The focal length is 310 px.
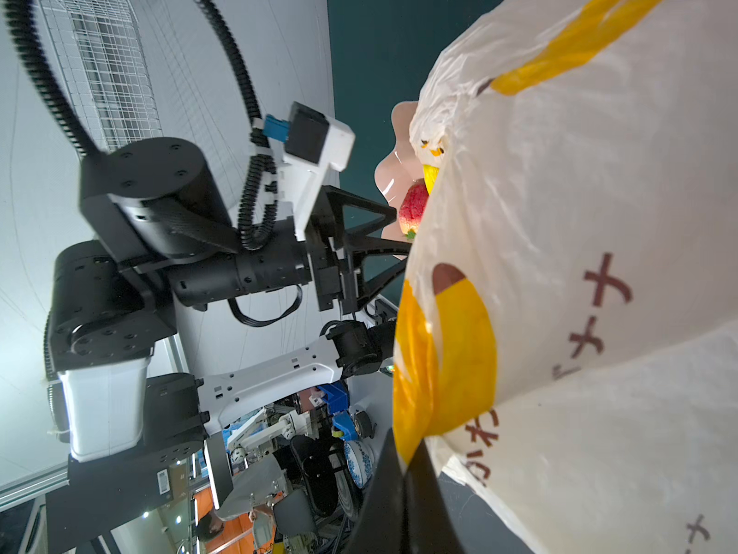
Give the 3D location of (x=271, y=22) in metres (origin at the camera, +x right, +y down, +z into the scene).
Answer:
(-0.196, -0.491, 0.648)

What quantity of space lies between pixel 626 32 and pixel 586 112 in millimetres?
20

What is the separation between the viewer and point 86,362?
10.84 inches

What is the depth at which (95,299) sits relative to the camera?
0.795 ft

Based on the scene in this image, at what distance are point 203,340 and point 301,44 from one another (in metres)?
0.688

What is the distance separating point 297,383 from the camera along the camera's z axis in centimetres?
48.5

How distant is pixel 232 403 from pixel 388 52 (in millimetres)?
554

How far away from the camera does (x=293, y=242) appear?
0.889 ft

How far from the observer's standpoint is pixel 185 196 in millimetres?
211

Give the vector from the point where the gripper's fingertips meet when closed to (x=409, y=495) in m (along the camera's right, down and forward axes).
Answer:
(0.000, -0.003, -0.027)

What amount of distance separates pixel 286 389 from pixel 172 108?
21.46 inches

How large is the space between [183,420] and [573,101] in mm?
494

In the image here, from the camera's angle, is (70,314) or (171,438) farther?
(171,438)

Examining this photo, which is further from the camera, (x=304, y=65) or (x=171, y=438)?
(x=304, y=65)

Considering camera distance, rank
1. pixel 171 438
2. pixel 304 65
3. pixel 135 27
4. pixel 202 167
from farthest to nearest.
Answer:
pixel 304 65
pixel 135 27
pixel 171 438
pixel 202 167

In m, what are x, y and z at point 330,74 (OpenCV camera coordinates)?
(-0.087, -0.445, 0.727)

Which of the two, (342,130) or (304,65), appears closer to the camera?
(342,130)

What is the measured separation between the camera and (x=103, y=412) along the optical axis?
1.063ft

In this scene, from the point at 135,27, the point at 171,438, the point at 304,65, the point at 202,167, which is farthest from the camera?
the point at 304,65

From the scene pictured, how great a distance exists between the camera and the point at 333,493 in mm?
1352

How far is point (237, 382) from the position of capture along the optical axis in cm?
46.4

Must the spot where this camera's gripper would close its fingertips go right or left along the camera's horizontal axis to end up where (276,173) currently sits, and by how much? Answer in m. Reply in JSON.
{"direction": "left", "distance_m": 0.078}

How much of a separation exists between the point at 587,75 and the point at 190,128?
74.9 cm

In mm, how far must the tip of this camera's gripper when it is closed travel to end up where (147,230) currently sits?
211

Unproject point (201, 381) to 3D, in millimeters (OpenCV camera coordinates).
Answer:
(-227, 134, 458)

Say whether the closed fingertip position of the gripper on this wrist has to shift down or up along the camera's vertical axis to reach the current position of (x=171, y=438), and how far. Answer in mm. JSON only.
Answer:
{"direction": "down", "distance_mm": 133}

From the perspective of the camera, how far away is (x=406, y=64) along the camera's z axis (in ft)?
1.530
